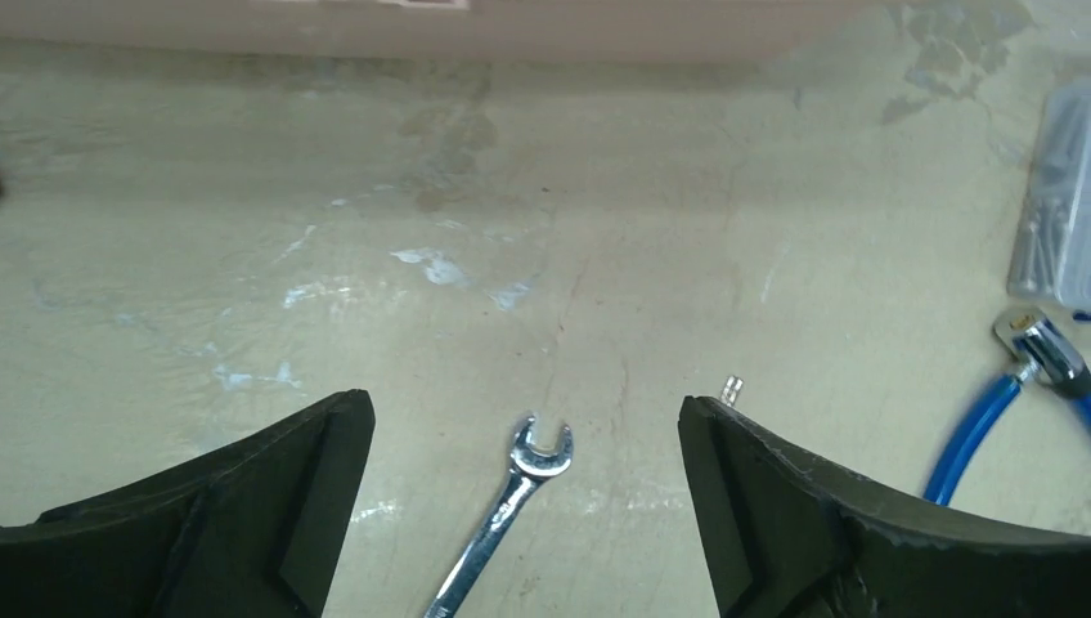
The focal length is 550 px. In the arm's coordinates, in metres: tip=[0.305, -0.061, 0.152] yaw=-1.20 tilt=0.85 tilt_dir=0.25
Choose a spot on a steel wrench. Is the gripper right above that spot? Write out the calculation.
Steel wrench: pixel (535, 466)
Where the gripper would land: (499, 360)
Gap right in the image ≈ 0.019 m
Gap up in the image ≈ -0.056 m
Image right, in the arm's axes = (cos(yaw), sin(yaw)) = (cos(-1.20), sin(-1.20)) = (0.362, -0.932)
Image up, in the arm's axes = (-sin(yaw), cos(yaw)) = (0.932, 0.362)
Move = gap right × image right + gap up × image up = 0.019 × (0.362, -0.932) + (-0.056) × (0.932, 0.362) = (-0.045, -0.038) m
Goal = tip + move = (0.305, -0.061) + (-0.045, -0.038) = (0.260, -0.099) m
Distance to move = √((-0.045)² + (-0.038)²) = 0.059 m
Lined up (within 0.02 m)? 0.059 ≥ 0.02, so no
